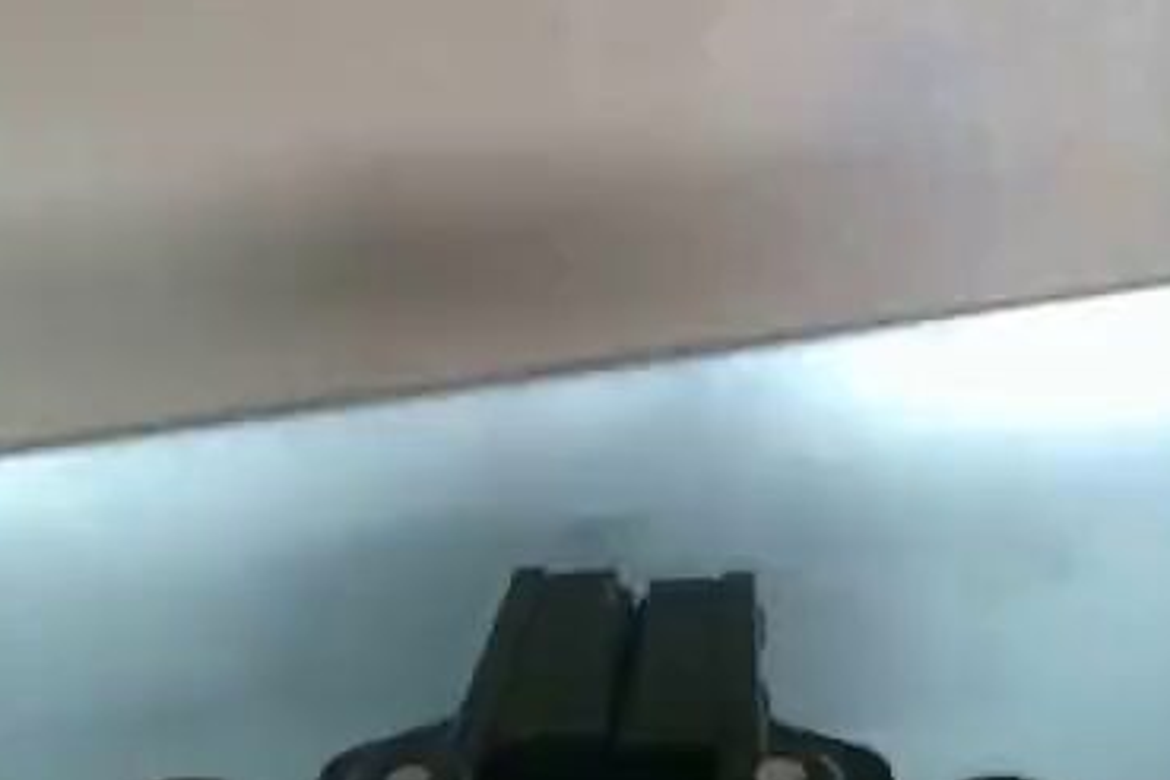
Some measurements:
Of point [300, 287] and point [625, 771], point [625, 771] is higher.
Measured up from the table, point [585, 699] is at 12.2 centimetres.
